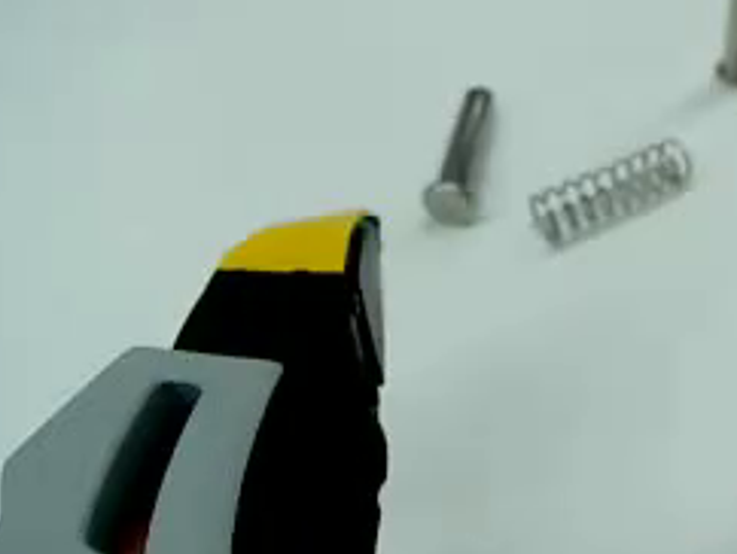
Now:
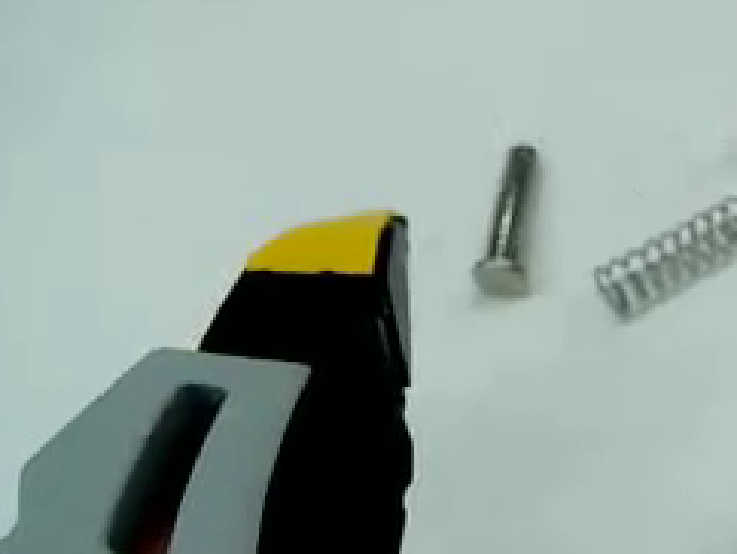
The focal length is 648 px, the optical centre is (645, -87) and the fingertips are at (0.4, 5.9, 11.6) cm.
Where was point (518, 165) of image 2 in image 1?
[474, 105]
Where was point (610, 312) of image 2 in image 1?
[543, 239]
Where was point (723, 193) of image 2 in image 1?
[660, 135]
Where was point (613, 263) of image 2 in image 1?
[549, 192]
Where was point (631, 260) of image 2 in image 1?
[567, 190]
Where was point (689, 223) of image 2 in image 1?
[626, 161]
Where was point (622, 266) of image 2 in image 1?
[558, 196]
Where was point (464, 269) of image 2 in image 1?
[415, 194]
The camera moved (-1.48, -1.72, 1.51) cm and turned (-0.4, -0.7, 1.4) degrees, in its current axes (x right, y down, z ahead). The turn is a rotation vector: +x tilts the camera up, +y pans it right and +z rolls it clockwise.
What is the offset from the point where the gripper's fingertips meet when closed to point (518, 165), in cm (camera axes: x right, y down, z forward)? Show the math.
Match in image 1: (474, 105)
Lens distortion: too large to triangulate
Estimated depth ≈ 20.4 cm
Right of the camera ≈ -4.3 cm
Down from the camera ≈ 8.5 cm
Offset = (right, down, depth) - fingertips = (-4.3, 8.5, 20.4) - (0.4, 5.9, 11.6) = (-4.7, 2.6, 8.8) cm
Is that point where the fingertips would close? no
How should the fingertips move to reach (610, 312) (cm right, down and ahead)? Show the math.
Match in image 1: (543, 239)
Lens distortion: too large to triangulate
Estimated depth ≈ 16.3 cm
Right of the camera ≈ -1.0 cm
Down from the camera ≈ 11.6 cm
Offset = (right, down, depth) - fingertips = (-1.0, 11.6, 16.3) - (0.4, 5.9, 11.6) = (-1.4, 5.7, 4.7) cm
Is that point where the fingertips would close? no
